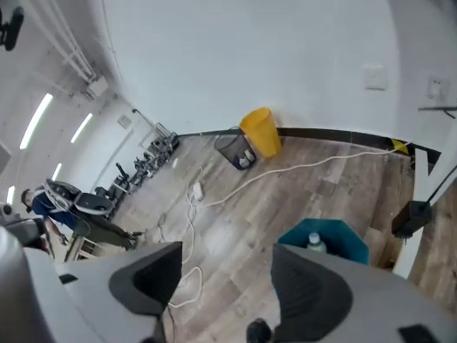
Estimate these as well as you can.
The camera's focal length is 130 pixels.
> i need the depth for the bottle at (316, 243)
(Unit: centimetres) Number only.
32.2
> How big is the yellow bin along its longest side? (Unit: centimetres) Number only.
34.1
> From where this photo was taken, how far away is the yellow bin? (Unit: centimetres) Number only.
76.2
